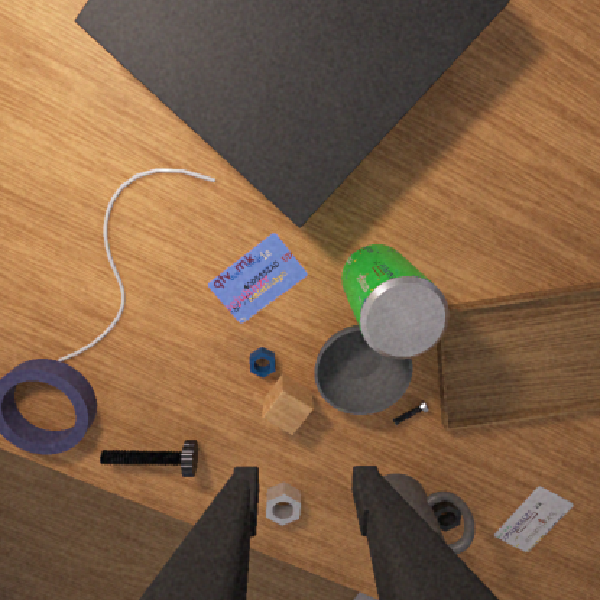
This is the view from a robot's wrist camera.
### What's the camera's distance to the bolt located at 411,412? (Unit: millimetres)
497 millimetres

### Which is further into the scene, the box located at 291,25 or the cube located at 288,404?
the cube

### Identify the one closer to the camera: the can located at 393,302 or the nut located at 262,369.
the can

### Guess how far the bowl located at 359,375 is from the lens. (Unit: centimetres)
48.4 centimetres

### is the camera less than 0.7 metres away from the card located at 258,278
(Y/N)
Y

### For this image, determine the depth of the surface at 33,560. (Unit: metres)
1.720 metres

